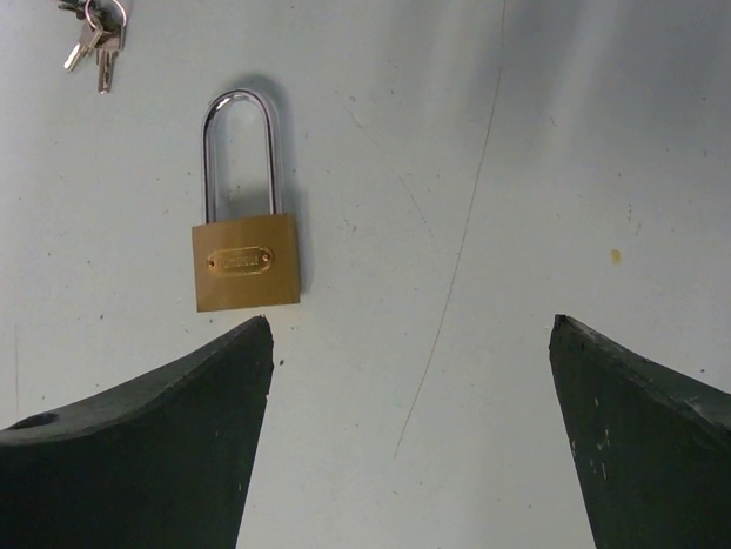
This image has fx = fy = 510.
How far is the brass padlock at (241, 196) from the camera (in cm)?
27.4
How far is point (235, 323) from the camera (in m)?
0.267
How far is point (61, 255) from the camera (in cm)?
30.5
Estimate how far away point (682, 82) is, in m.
0.207
